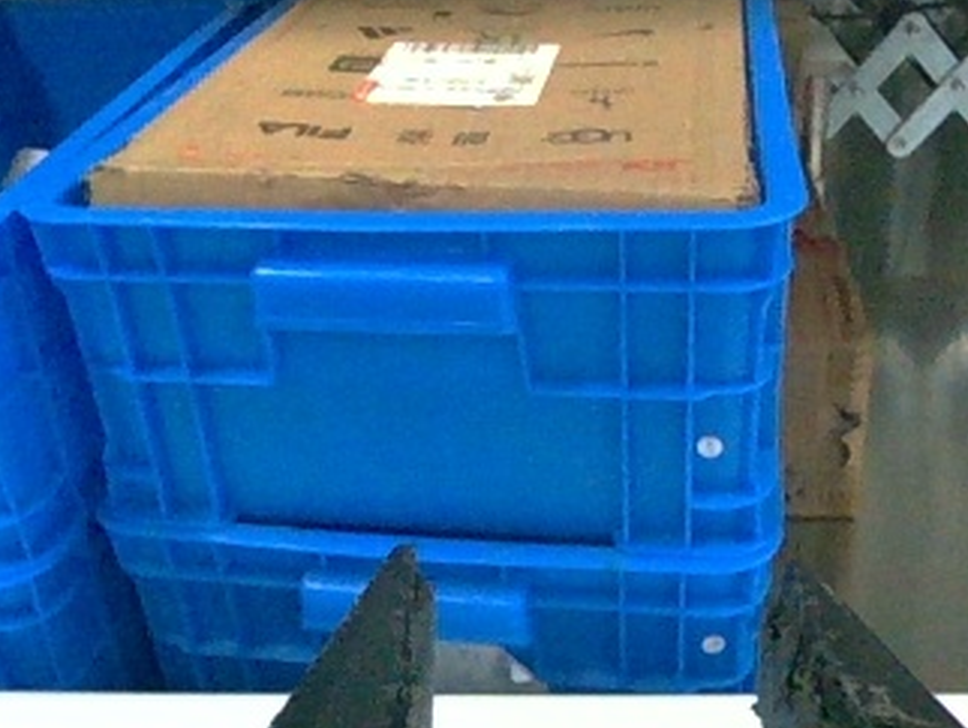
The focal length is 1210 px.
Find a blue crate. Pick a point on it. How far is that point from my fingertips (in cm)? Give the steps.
Where the fingertips would meet: pixel (591, 595), depth ≈ 10.1 cm
Blue crate: pixel (542, 377), depth ≈ 49.9 cm
Forward = object depth - fingertip depth = 49.9 - 10.1 = 39.8 cm
Right of the fingertips ≈ 1.5 cm
Down from the fingertips ≈ 0.0 cm
Straight-line distance = √(forward² + right² + down²) = √(39.8² + 1.5² + 0.0²) = 39.8 cm
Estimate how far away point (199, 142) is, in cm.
58.0
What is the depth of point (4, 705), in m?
0.543
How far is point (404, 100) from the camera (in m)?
0.631
